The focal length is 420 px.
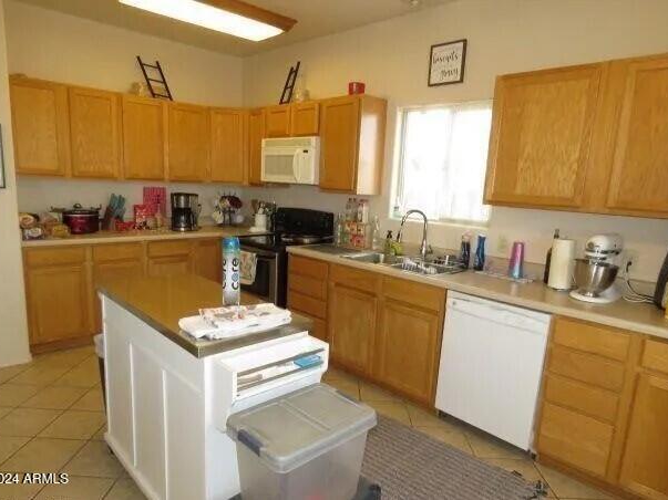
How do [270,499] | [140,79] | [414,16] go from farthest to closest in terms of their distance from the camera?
[140,79] → [414,16] → [270,499]

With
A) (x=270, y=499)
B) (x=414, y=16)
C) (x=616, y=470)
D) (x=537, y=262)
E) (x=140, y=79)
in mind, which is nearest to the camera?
(x=270, y=499)

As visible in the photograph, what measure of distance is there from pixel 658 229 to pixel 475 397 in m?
1.37

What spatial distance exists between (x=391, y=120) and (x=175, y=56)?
2.44m

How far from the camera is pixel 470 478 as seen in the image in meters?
2.17

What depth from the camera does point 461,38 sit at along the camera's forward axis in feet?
9.85

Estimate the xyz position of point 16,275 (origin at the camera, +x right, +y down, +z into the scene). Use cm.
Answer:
(-231, 19, 308)

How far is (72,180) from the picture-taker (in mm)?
3815

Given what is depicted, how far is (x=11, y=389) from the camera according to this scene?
2.81m

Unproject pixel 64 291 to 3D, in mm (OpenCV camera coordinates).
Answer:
(-2148, 332, 3382)

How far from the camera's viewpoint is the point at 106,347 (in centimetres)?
207

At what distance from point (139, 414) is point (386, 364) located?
5.38ft

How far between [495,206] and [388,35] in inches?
67.6

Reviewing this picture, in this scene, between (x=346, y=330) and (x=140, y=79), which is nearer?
(x=346, y=330)

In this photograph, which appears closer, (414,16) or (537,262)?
(537,262)

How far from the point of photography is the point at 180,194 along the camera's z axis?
4190 mm

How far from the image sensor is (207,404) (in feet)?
4.50

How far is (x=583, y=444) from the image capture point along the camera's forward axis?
6.91ft

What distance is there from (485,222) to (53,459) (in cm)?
295

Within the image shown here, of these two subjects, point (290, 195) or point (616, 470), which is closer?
point (616, 470)

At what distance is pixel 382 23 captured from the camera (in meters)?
3.45

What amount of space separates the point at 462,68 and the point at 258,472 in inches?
114

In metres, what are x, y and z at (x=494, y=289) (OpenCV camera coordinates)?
(0.91, 0.22, 2.39)
